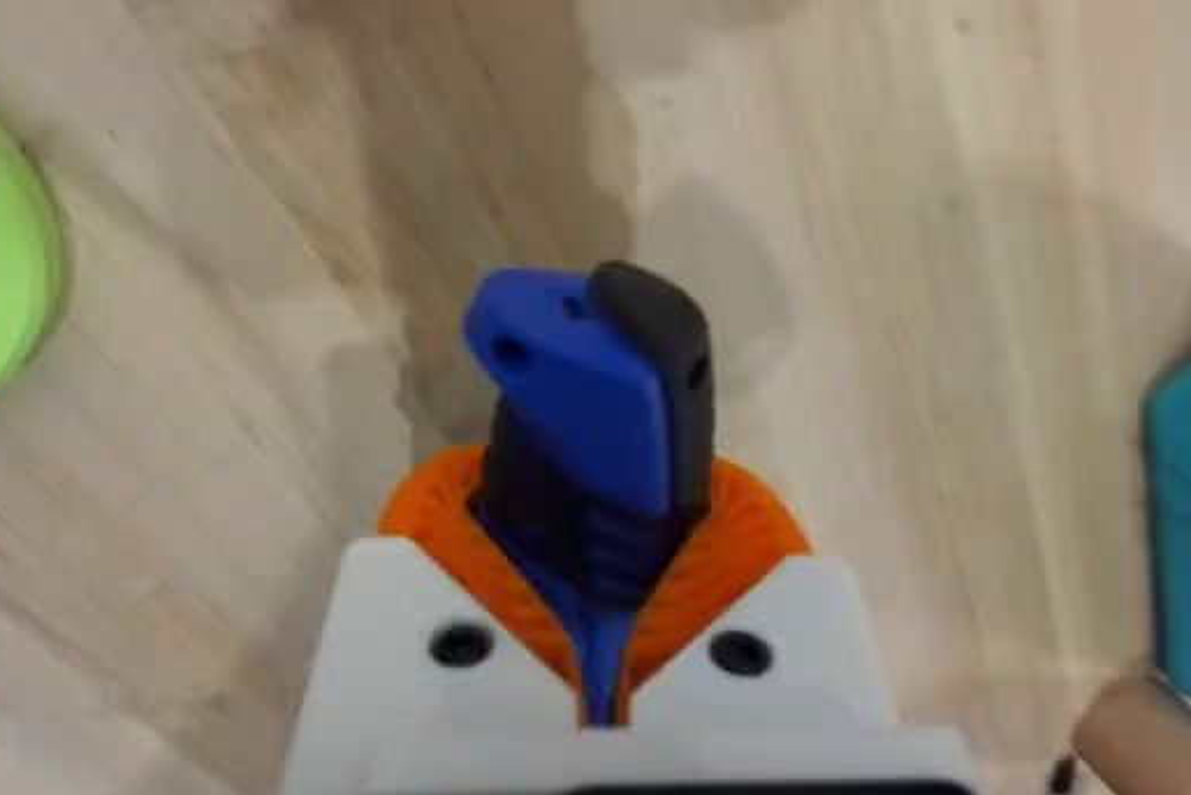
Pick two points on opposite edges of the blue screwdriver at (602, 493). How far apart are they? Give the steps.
Physical size ≈ 4.8 cm
Opposite edges: (471, 498), (709, 489)
Apparent size = √((709 − 471)² + (498 − 489)²) = 238 px
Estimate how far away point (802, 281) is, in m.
0.267
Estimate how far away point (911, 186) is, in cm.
26.1
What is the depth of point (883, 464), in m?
0.317
